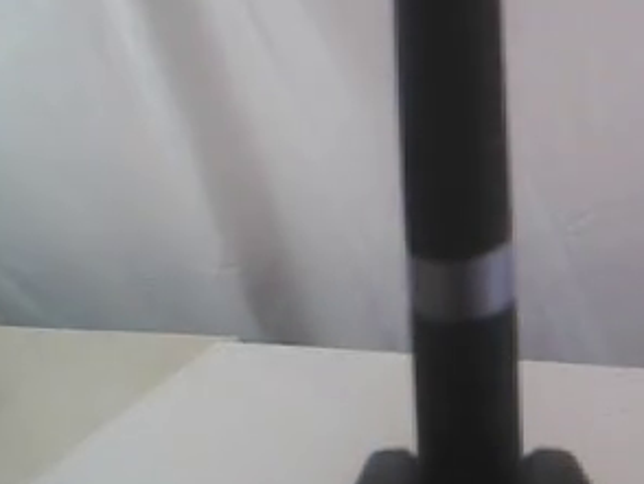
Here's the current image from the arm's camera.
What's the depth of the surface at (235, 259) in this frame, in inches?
50.0
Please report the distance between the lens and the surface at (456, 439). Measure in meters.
0.097
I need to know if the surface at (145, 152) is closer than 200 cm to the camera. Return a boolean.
True
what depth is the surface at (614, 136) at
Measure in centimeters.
78.8
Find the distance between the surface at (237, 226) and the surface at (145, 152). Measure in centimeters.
14.8
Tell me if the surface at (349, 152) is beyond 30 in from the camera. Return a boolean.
True
